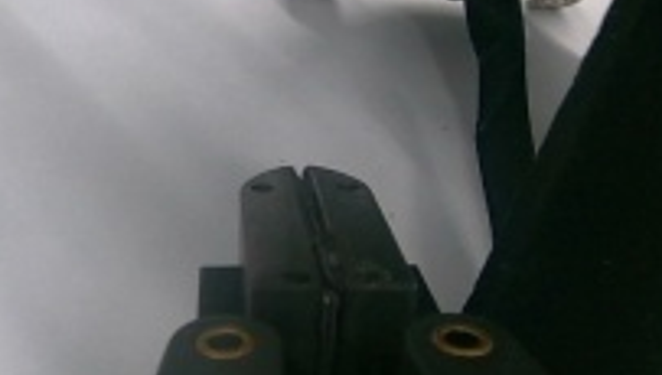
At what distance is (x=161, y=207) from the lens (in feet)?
0.413

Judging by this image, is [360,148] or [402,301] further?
[360,148]

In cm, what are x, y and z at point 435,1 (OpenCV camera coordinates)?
(2.4, -4.4, 17.3)

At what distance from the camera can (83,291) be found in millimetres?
114

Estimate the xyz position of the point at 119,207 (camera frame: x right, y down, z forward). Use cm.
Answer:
(-3.8, 0.4, 12.4)

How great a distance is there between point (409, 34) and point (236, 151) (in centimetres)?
5.3

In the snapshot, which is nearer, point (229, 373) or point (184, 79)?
point (229, 373)

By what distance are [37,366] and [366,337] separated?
5.8 centimetres

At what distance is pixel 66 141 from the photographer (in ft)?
0.422

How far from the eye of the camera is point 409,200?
0.139 metres

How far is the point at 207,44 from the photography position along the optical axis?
14.9 centimetres

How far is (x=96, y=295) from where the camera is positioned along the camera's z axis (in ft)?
0.375

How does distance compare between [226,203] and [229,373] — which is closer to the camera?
[229,373]

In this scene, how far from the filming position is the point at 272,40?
154mm

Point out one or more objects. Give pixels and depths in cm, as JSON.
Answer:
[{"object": "thin black strap", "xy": [503, 99], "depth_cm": 14.3}]

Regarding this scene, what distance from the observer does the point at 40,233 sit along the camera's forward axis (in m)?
0.118

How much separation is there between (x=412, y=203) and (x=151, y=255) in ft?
0.163
